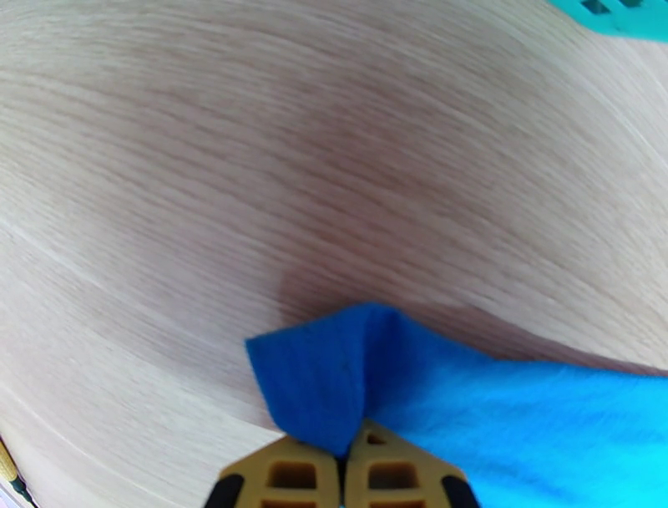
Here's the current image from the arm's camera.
Camera-to-blue shirt near column 518, row 410 range?
approximately 89 millimetres
Which of these is closer to the viewer: pixel column 100, row 462 or pixel column 571, row 200?
pixel column 571, row 200
Please determine how far apart pixel column 571, row 200 and the blue shirt near column 518, row 410 are.
approximately 63 millimetres
How far off is pixel column 486, row 475 from whoever took this picture?
approximately 98 millimetres
What's the range from the camera to pixel column 371, row 308?
approximately 80 millimetres
So how far away from us is pixel column 481, row 213 in this picture?
approximately 76 millimetres
Judge whether pixel column 227, row 405 lies more than 41 millimetres away from the camera. True or false?
true
